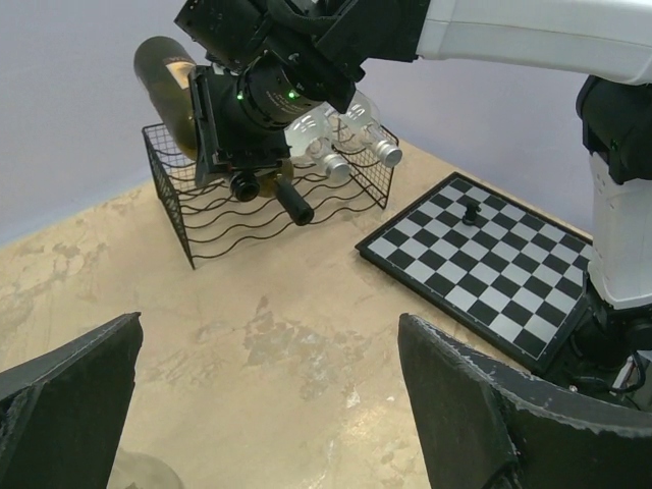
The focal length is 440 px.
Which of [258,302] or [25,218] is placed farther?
[25,218]

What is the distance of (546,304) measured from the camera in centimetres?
66.7

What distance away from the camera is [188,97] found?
1.514 ft

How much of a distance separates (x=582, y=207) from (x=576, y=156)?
0.098 metres

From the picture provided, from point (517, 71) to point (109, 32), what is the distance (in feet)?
2.278

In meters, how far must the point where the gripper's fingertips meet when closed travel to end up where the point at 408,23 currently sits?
0.231

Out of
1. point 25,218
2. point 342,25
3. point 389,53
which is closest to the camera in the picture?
point 342,25

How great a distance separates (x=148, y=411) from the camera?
509 mm

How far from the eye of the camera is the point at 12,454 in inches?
2.85

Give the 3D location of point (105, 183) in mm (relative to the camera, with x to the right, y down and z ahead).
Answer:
(-412, -113, 785)

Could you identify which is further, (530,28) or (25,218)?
(25,218)

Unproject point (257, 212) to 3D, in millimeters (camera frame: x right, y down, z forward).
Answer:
(-125, -58, 784)

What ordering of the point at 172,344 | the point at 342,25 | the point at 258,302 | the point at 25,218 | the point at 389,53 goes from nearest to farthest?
the point at 342,25 → the point at 389,53 → the point at 172,344 → the point at 258,302 → the point at 25,218

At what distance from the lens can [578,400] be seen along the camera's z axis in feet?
0.264

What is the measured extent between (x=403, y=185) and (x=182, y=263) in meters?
0.455

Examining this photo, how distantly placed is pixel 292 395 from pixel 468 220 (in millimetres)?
444

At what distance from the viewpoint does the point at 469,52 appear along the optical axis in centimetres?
31.0

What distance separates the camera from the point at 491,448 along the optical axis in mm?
84

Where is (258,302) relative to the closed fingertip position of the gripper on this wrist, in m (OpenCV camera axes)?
(-0.082, 0.060, 0.496)

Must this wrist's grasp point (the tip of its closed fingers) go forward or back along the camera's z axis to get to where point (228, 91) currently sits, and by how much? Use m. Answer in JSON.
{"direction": "forward", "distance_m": 0.232}

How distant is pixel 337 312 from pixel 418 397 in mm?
520

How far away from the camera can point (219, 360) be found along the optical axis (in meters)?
0.568

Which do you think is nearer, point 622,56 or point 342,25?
point 342,25

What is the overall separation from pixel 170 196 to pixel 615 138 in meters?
0.560

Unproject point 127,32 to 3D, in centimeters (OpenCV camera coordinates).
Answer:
(-32.3, -34.6, 68.9)

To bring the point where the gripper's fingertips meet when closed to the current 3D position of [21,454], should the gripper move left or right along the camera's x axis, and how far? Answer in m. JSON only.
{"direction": "left", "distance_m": 0.036}

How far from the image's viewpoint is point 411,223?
770 mm
